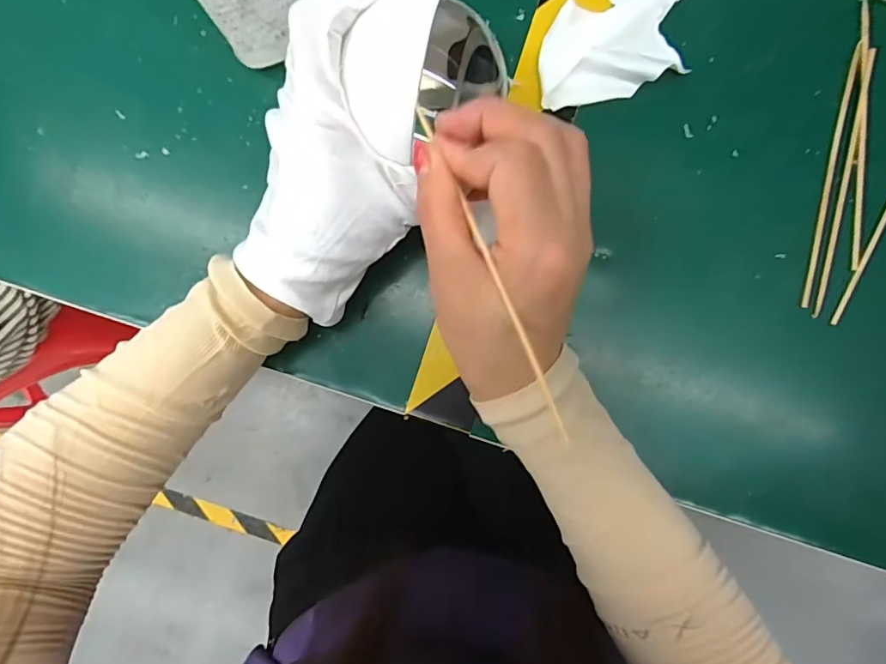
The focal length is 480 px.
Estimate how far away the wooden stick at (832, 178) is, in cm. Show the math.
Edge pixels: (858, 45), (804, 309)
Real span ≈ 14.9 cm
Span in pixels = √((858 - 804)² + (309 - 45)²) = 269 px
Depth = focal length · real span / span in pixels = 480 · 14.9 / 269 = 26.6 cm
